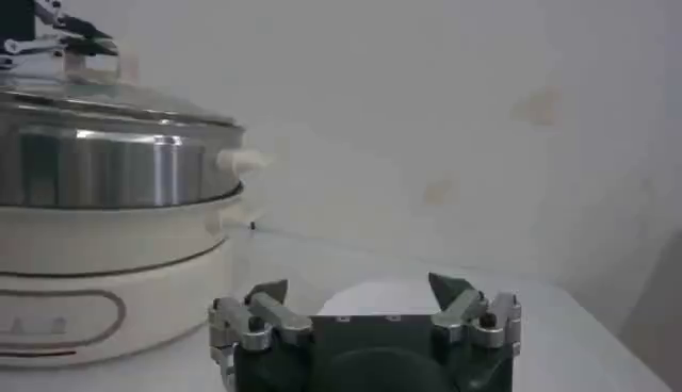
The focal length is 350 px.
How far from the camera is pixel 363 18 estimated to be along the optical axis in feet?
2.04

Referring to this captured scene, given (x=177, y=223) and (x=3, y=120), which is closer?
(x=3, y=120)

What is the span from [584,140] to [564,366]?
0.40 metres

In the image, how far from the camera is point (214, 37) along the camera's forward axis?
685mm

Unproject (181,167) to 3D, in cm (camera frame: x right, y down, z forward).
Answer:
(-14.5, -3.0, 31.0)

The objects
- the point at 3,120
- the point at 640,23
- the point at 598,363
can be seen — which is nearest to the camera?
the point at 3,120

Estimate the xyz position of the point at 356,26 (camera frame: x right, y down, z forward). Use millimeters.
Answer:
(23, -316, 625)

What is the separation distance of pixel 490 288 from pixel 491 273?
7.6 cm

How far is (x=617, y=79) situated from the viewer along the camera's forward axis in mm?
580

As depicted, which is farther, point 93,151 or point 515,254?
point 515,254

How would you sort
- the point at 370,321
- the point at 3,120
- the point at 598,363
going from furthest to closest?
the point at 598,363, the point at 3,120, the point at 370,321

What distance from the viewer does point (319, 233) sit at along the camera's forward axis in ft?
2.35

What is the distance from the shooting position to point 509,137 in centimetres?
62.4

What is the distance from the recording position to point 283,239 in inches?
27.69

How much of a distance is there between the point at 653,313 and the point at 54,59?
0.99 metres

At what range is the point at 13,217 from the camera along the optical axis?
0.842ft

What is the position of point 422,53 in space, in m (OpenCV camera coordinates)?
(0.141, -0.262, 0.616)

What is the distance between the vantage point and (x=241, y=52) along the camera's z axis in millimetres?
680

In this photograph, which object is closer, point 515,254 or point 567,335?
point 567,335

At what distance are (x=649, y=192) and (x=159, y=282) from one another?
779mm

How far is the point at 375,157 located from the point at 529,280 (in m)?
0.38

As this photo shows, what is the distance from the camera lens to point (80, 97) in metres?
0.26

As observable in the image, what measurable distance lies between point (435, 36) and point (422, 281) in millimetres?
421
